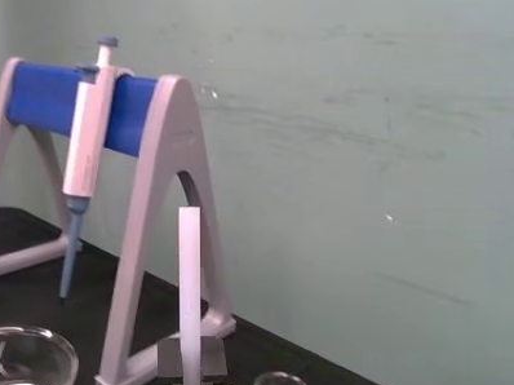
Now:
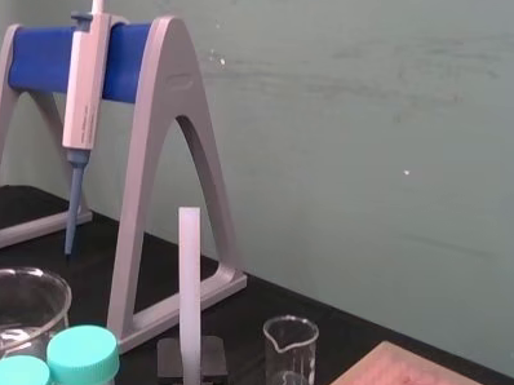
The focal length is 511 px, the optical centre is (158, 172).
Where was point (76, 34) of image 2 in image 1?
[82, 85]
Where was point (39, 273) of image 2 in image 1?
[45, 333]
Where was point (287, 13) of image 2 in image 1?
[280, 55]
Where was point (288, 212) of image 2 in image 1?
[273, 246]
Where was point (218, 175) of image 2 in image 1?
[214, 225]
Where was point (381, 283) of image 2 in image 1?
[360, 321]
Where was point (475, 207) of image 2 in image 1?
[453, 255]
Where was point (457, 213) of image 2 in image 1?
[436, 260]
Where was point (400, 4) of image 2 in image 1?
[391, 57]
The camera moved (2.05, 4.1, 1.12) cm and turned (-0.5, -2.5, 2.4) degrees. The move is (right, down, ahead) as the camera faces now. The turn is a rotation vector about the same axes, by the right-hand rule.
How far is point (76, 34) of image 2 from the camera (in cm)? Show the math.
Match in image 1: (82, 85)
Lens distortion: small
Corrected for the turn = (82, 85) rotated by (0.5, 2.5, -2.4) degrees = (101, 84)
Disparity in y = 84 - 34 = 50 px
Pixels from centre = 84 - 172 = -88 px
Depth = (focal length * move down - pixels from centre * move ahead) / disparity = (511 * 4.1 - (-88) * 1.12) / 50 = (2095.1 - (-98.56)) / 50 = 2193.66 / 50 = 43.9 cm
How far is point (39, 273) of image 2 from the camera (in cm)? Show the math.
Match in image 1: (45, 333)
Lens distortion: small
Corrected for the turn = (45, 333) rotated by (0.5, 2.5, -2.4) degrees = (75, 331)
Disparity in y = 331 - 273 = 58 px
Pixels from centre = 331 - 172 = 159 px
Depth = (focal length * move down - pixels from centre * move ahead) / disparity = (511 * 4.1 - 159 * 1.12) / 58 = (2095.1 - 178.08) / 58 = 1917.02 / 58 = 33.1 cm
